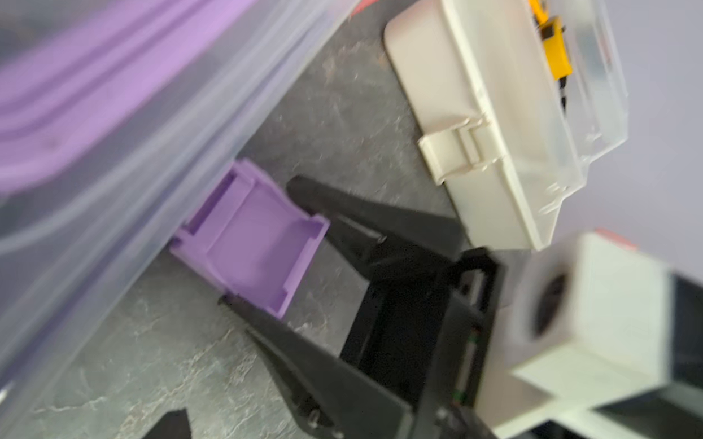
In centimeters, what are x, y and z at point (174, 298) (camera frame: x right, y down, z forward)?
(-9.6, 4.0, 19.5)

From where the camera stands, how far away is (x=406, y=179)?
37.3 cm

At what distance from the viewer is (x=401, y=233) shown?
0.16m

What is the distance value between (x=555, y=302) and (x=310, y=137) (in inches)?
8.67

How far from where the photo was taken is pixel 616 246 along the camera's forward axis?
0.09 metres

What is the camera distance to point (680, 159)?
537 mm

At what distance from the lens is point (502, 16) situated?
39.6cm

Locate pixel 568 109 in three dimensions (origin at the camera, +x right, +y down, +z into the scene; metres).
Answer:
(0.262, -0.127, 0.497)

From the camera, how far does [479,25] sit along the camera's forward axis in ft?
1.37

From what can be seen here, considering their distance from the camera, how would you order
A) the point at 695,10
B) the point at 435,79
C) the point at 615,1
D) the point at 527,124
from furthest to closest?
the point at 615,1
the point at 695,10
the point at 527,124
the point at 435,79

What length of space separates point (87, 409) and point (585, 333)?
0.19 m

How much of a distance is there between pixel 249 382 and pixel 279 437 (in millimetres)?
40

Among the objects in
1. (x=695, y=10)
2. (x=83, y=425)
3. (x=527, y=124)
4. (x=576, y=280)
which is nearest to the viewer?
(x=576, y=280)

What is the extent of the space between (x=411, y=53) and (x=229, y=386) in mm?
299

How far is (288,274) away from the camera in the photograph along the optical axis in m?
0.17

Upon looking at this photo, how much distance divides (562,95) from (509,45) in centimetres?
12.8

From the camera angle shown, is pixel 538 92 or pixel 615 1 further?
pixel 615 1

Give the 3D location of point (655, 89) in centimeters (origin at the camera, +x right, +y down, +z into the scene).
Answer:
(39.5, -16.1, 54.8)

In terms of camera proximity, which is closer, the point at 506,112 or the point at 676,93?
the point at 506,112

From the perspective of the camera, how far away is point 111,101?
2.92 inches

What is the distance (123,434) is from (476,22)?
1.473ft

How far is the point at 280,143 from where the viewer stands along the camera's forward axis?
0.26 metres

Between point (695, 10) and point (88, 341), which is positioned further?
point (695, 10)
